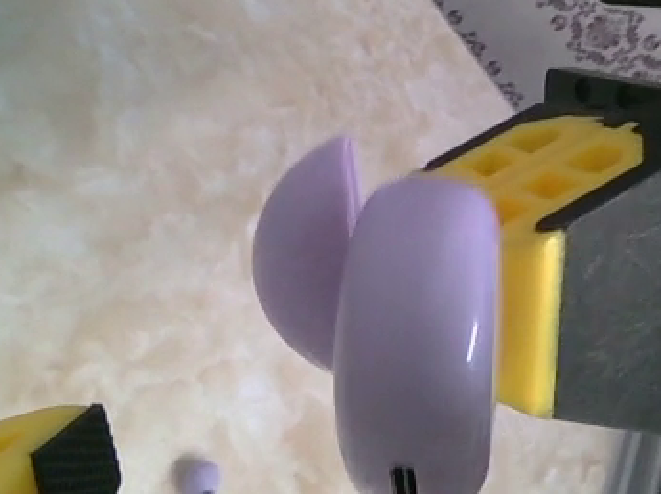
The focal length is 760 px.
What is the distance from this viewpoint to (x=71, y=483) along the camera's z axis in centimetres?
9.1

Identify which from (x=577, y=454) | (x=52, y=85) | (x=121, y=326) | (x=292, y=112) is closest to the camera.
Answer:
(x=121, y=326)

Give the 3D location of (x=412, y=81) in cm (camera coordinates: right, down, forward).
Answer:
(6.0, -12.0, 53.7)

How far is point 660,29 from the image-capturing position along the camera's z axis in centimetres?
59.5

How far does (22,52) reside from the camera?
35.0cm

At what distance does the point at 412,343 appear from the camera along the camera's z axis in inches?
3.66

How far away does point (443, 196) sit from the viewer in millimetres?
101

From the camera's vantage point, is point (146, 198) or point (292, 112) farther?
point (292, 112)

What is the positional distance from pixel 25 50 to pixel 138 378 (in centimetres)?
15.8

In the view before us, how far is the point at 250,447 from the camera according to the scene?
0.348 metres

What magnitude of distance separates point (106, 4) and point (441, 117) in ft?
0.830

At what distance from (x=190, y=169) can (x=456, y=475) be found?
0.308m

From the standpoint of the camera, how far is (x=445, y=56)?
22.82 inches

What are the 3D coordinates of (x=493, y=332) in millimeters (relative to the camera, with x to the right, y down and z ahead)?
(21, 11, 96)

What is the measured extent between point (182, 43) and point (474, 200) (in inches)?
13.51

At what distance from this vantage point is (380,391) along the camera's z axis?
9.5 cm

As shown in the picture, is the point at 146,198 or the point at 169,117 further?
the point at 169,117
